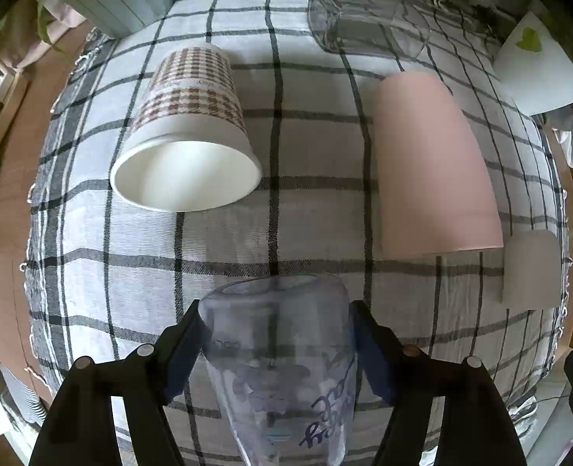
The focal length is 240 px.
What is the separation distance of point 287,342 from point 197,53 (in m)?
0.155

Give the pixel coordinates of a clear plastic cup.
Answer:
(280, 374)

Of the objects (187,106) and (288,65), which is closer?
(187,106)

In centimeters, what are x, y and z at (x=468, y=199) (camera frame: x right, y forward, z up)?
(8.1, 8.2, 1.6)

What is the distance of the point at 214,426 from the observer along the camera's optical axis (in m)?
0.125

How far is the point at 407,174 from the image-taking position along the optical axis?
0.100m

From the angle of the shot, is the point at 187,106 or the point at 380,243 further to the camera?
the point at 380,243

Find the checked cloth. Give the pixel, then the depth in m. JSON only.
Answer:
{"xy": [126, 289], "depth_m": 0.131}

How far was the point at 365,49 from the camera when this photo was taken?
162 mm

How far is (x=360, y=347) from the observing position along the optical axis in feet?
0.302

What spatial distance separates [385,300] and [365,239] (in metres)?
0.042

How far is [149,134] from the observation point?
0.074 meters

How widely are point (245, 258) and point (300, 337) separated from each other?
6.3cm

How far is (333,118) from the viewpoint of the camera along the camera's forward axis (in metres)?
0.152

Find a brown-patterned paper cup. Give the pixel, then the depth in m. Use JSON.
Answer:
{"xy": [191, 135], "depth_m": 0.076}

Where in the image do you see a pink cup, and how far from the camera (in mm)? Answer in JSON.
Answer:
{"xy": [431, 165], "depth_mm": 92}

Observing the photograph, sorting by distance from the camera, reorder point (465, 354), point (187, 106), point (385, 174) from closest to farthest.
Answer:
point (187, 106) → point (385, 174) → point (465, 354)

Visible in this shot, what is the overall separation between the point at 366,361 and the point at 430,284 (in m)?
0.094

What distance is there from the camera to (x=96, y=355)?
0.123 metres

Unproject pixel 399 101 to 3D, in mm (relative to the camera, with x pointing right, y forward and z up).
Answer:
(63, 106, 73)

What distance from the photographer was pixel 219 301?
9.9 centimetres
